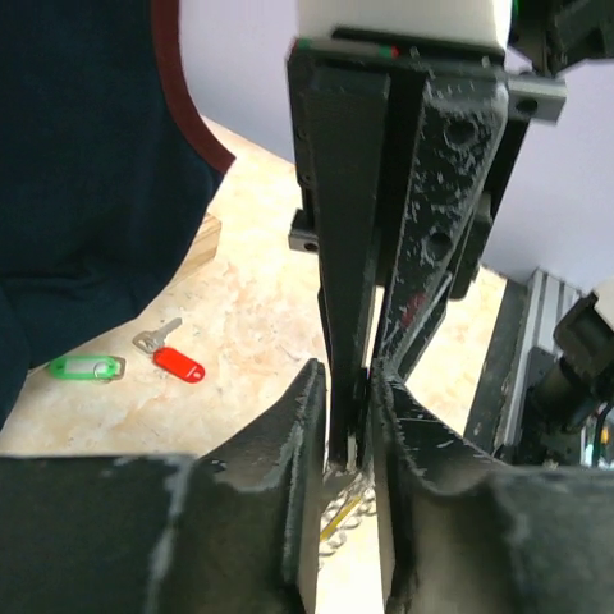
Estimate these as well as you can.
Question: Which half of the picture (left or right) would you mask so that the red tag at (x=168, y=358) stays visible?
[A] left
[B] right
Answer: [B] right

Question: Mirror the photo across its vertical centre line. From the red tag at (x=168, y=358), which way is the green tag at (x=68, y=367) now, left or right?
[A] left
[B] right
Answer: [B] right

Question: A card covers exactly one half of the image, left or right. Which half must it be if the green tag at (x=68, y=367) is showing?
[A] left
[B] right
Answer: [B] right

